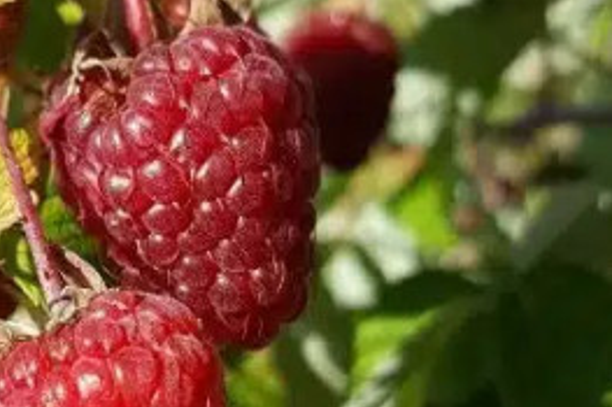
**camera distance: the ripe red raspberry at pixel [196, 175] less than point [603, 329]? (yes/no)**
Yes

**Distance of point [538, 352] from the lens (mm)? Number only.**
301

**Depth of point [389, 331] from the viewer (mm)? Number only.**
309

**How far do you reckon the ripe red raspberry at pixel [196, 175] is from point [389, 331] (mm)? Number only.**
95

**How far is it from point [603, 329] over to point [578, 345] (mm)? Number only.**
3

**What depth would a depth sensor at the camera report for point [578, 345] (mm)? Number only.**
298

